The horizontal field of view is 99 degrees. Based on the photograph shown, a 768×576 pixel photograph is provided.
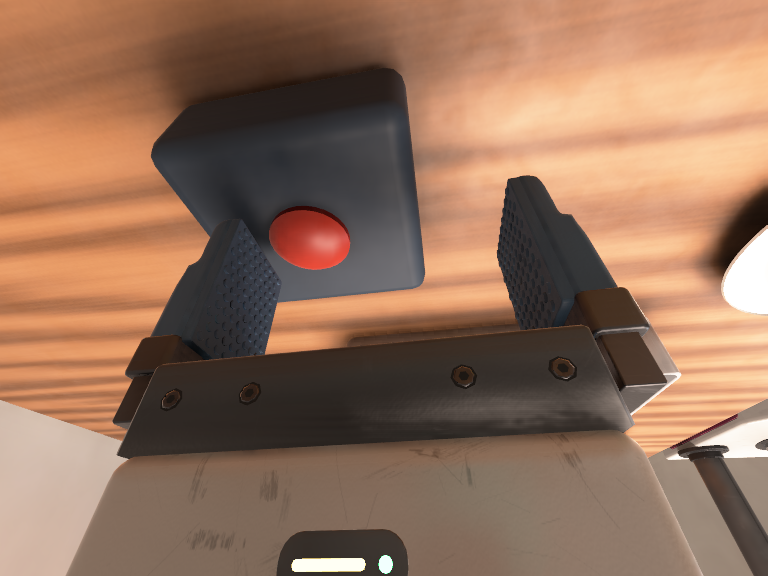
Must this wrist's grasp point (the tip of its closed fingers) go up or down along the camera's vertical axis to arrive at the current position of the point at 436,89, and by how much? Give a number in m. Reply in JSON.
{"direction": "up", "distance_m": 0.067}

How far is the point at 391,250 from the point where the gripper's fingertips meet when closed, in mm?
27

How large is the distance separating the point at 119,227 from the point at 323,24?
0.571 ft

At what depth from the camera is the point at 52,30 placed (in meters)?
0.127

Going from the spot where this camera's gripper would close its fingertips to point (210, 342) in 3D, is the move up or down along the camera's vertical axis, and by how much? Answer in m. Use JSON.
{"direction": "down", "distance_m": 0.036}

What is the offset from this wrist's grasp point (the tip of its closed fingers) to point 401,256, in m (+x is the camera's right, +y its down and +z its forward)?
(0.011, 0.005, 0.029)

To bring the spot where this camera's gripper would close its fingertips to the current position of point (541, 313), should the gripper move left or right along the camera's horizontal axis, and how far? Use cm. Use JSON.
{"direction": "right", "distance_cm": 4.7}

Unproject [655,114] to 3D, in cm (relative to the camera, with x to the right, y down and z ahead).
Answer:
(12.5, -8.0, 15.0)

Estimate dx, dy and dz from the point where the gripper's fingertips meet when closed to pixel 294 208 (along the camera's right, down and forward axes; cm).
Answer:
(-3.4, -1.3, 0.6)

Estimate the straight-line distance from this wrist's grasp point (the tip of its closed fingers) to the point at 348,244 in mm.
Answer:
23

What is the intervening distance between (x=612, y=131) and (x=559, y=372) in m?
0.154

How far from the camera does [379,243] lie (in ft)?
0.500

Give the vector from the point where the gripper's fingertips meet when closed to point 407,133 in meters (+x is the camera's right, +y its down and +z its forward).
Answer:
(0.011, -0.035, -0.013)

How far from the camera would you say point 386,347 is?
6.9 cm

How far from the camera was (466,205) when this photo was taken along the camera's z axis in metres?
0.190

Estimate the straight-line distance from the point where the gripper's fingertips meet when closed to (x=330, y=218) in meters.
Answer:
0.023

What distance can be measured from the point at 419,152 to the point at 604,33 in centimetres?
8.3

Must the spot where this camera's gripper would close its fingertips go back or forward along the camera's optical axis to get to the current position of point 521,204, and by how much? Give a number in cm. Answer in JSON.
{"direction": "back", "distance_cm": 3.0}

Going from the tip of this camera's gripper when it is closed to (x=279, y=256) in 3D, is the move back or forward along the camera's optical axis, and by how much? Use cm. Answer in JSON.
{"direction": "forward", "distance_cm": 3.0}

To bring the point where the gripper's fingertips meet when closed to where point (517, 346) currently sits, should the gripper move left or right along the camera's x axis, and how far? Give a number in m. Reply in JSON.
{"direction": "right", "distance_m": 0.029}
